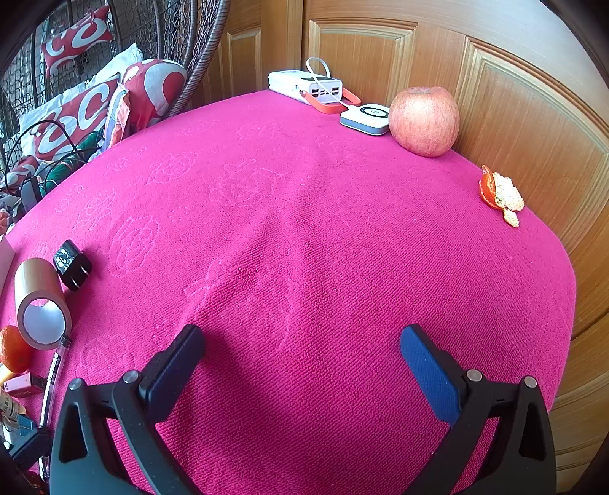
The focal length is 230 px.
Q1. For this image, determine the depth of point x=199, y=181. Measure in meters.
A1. 0.19 meters.

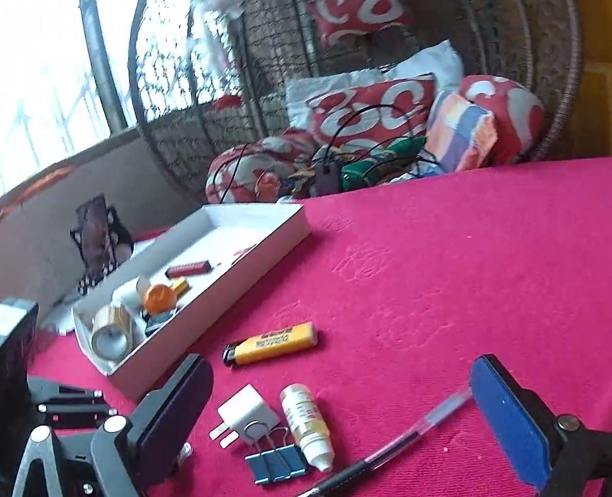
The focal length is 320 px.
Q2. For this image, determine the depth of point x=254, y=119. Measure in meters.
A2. 0.93 meters.

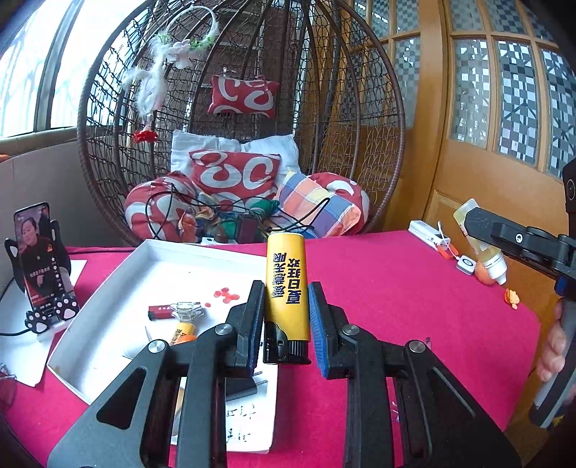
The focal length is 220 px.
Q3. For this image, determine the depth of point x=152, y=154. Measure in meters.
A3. 0.68 meters.

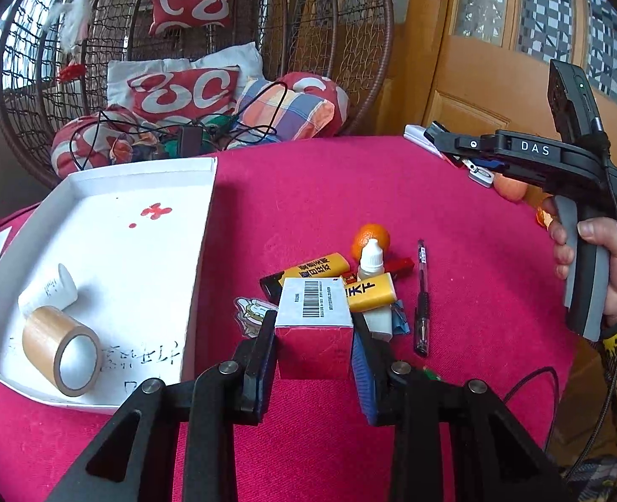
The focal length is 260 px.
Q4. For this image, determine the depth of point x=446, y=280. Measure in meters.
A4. 0.24 meters.

